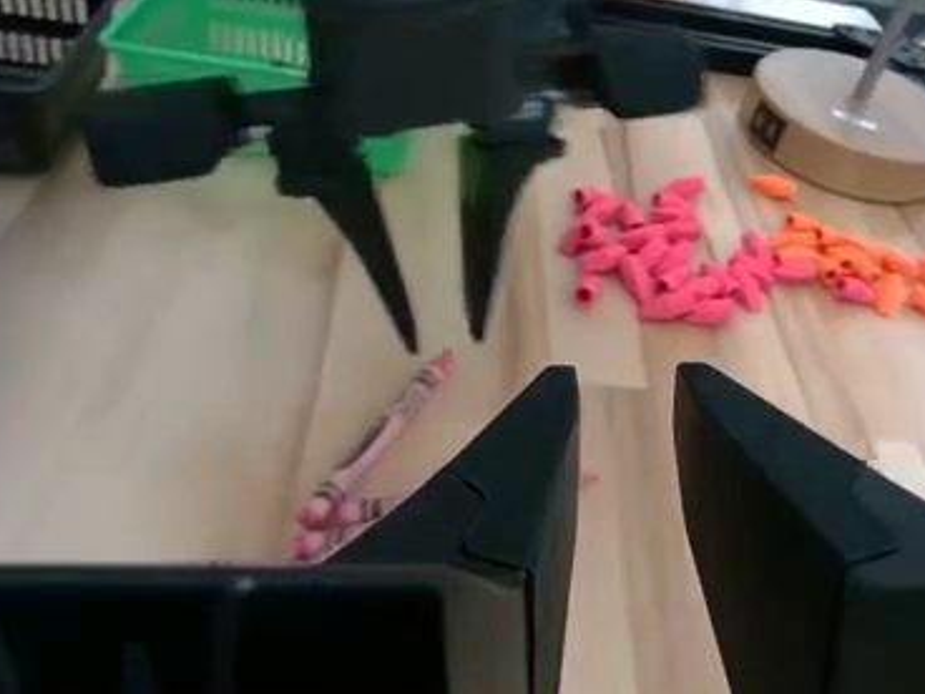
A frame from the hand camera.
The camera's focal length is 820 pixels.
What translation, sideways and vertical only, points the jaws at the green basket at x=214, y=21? 21.1 cm to the left; 1.7 cm up
